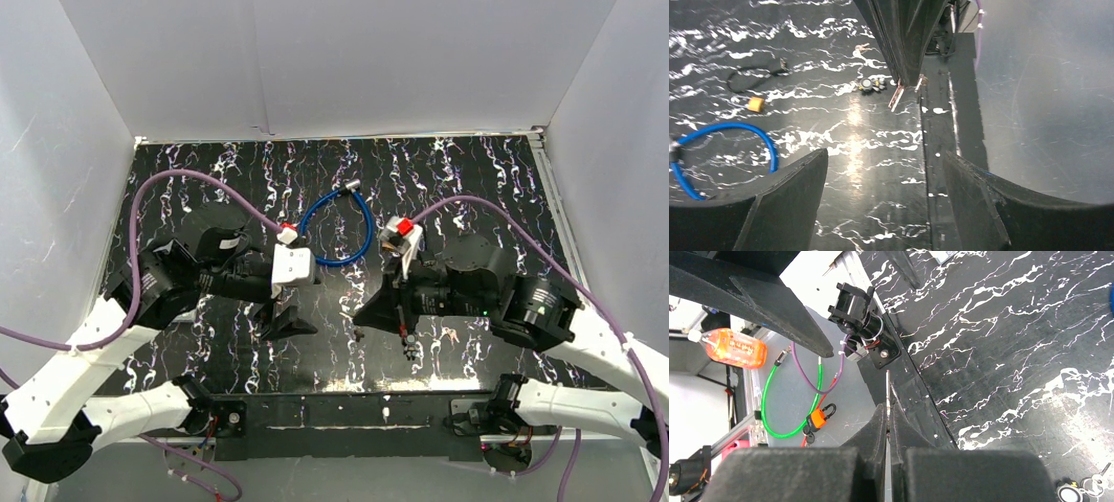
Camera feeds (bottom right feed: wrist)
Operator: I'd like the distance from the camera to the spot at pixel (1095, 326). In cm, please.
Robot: Roughly 33.7 cm from the viewpoint.
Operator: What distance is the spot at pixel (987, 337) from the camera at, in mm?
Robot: Roughly 415 mm.
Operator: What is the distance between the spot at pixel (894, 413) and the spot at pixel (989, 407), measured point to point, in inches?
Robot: The distance is about 12.3 in.
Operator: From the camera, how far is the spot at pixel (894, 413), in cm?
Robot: Close to 12.2 cm.
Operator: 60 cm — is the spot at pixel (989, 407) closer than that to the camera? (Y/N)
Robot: Y
